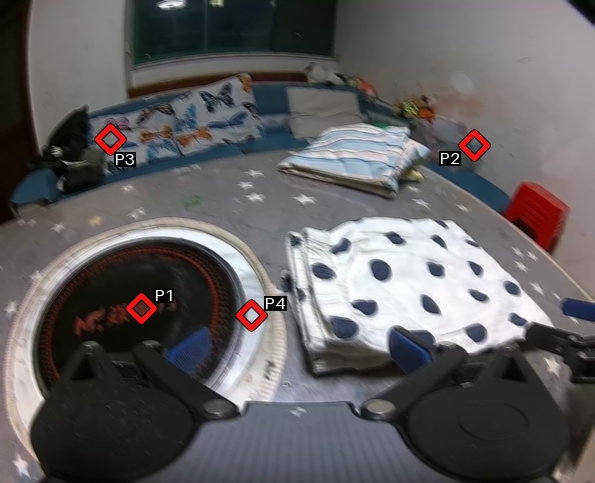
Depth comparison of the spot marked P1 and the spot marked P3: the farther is the spot marked P3.
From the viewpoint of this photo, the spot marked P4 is 0.234 m away.
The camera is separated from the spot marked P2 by 1.355 m.
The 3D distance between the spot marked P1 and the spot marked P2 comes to 1.832 m.
